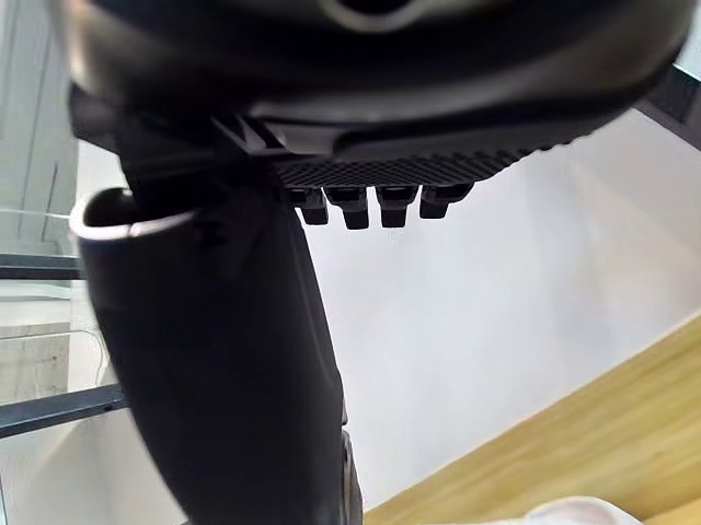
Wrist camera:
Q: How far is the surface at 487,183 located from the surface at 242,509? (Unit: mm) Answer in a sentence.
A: From the surface at 487,183 to the surface at 242,509 it is 241 millimetres.
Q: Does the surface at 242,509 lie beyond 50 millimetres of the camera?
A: yes
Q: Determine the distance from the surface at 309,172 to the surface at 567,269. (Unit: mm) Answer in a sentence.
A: The distance from the surface at 309,172 to the surface at 567,269 is 204 millimetres.
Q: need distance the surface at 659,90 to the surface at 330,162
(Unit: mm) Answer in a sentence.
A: A string stretched from the surface at 659,90 to the surface at 330,162 would measure 218 millimetres.
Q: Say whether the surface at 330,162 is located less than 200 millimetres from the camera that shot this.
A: yes
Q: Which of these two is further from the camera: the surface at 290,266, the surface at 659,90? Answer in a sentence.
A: For the surface at 290,266 versus the surface at 659,90, the deeper object is the surface at 659,90.
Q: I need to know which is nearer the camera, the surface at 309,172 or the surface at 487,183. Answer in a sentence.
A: Checking the surface at 309,172 against the surface at 487,183, the one with less depth is the surface at 309,172.
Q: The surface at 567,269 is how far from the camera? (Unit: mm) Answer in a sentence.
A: Along the camera's viewing axis, the surface at 567,269 is 210 millimetres out.
